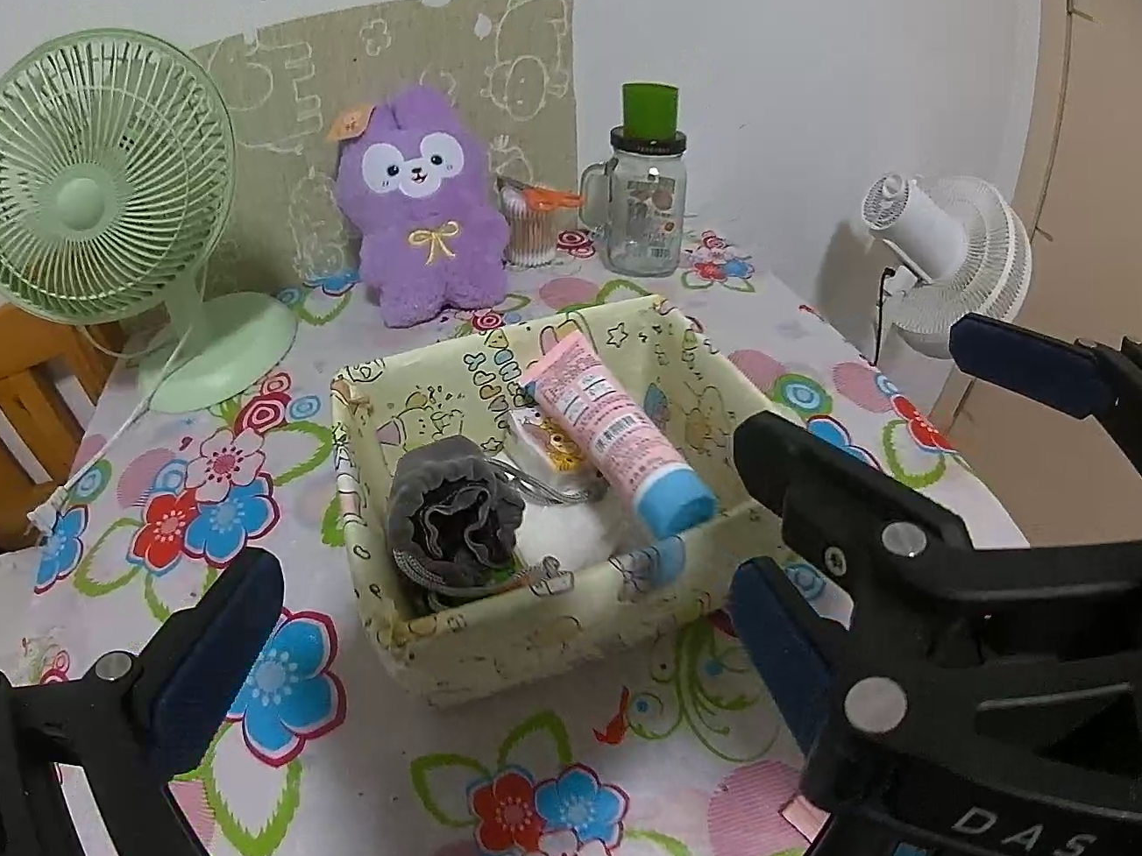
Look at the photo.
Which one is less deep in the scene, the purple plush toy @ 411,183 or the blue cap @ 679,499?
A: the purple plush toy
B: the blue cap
B
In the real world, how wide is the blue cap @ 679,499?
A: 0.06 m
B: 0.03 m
B
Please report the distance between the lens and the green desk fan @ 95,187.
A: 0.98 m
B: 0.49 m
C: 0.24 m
C
